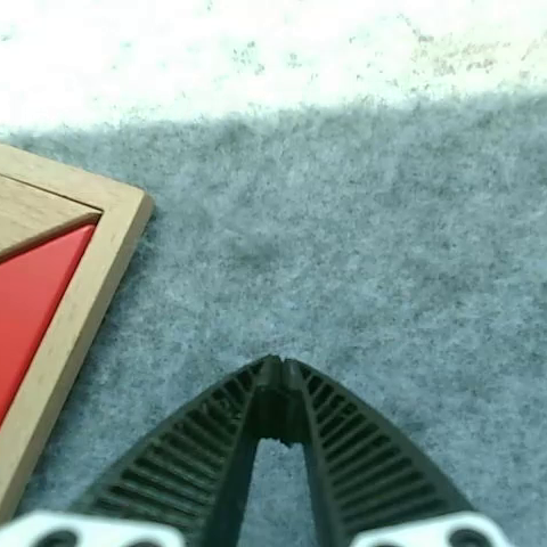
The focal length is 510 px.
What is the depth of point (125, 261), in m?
0.152
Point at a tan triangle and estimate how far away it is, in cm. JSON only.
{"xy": [19, 215], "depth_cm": 15.2}
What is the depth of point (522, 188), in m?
0.156
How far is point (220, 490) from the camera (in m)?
0.086
